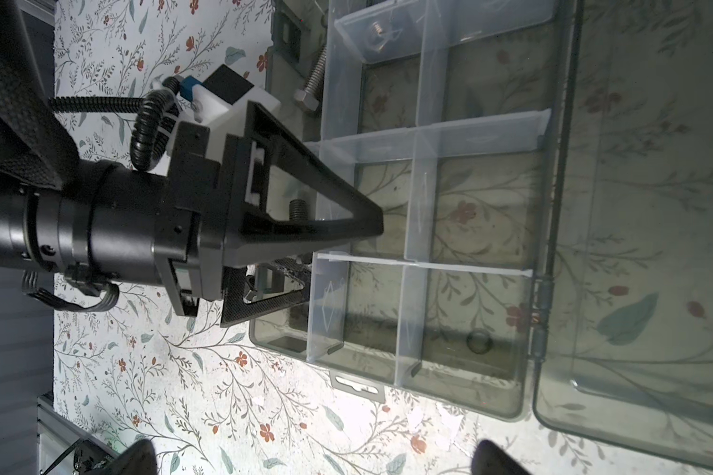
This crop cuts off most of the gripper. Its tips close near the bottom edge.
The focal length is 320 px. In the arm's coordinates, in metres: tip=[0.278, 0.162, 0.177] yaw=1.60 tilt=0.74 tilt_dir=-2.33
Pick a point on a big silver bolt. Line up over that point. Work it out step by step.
Big silver bolt: pixel (307, 95)
Going straight down, the gripper lands at: (433, 355)
Gap right in the picture ≈ -0.092 m
Gap up in the picture ≈ 0.197 m
Picture right, in the arm's axes = (cos(yaw), sin(yaw)) = (cos(1.60), sin(1.60)) = (-0.029, 1.000)
Picture up, in the arm's axes = (-sin(yaw), cos(yaw)) = (-1.000, -0.029)
Move = gap right × picture right + gap up × picture up = -0.092 × (-0.029, 1.000) + 0.197 × (-1.000, -0.029) = (-0.194, -0.098) m
Goal = tip + move = (0.278, 0.162) + (-0.194, -0.098) = (0.084, 0.064) m
Length of the move = √((-0.194)² + (-0.098)²) = 0.217 m
Lined up already (within 0.02 m)? 0.217 ≥ 0.02, so no
